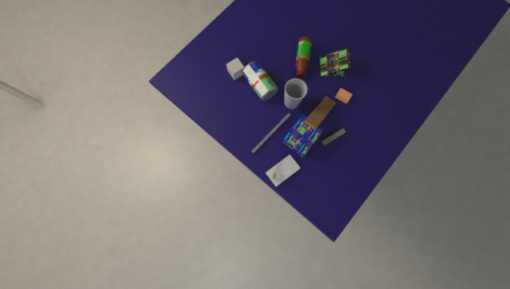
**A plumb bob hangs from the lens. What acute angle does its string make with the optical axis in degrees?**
14

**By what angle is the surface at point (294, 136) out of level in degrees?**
0

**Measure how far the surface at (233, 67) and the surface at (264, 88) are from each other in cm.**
13.8

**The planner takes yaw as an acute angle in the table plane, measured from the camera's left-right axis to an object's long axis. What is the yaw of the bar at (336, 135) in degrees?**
31

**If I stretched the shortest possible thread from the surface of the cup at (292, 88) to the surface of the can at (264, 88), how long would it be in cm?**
3.0

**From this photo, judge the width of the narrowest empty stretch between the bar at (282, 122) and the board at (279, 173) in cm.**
7.5

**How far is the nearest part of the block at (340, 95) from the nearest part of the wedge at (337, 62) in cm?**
5.5

